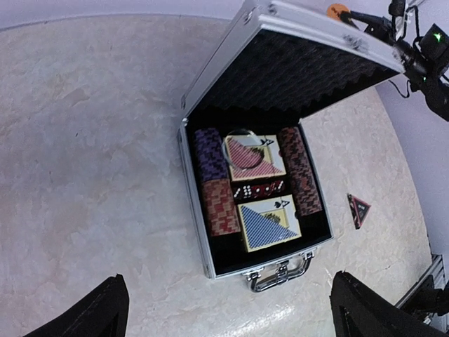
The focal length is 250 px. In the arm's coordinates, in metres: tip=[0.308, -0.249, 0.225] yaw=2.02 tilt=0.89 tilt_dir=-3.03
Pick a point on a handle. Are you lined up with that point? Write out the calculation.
Handle: pixel (283, 275)
Spot straight below the gripper: (162, 270)
Gap right in the image ≈ 0.166 m
Gap up in the image ≈ -0.013 m
Image right, in the arm's axes = (cos(yaw), sin(yaw)) = (cos(2.02), sin(2.02)) = (-0.434, 0.901)
Image up, in the arm's axes = (-sin(yaw), cos(yaw)) = (-0.901, -0.434)
Move = gap right · image right + gap up · image up = 0.166 · (-0.434, 0.901) + (-0.013) · (-0.901, -0.434) = (-0.060, 0.155) m
New position = tip + move = (0.308, -0.249) + (-0.060, 0.155) = (0.248, -0.094) m
Distance to move = √((-0.060)² + 0.155²) = 0.166 m
Lined up (within 0.02 m)? 0.166 ≥ 0.02, so no
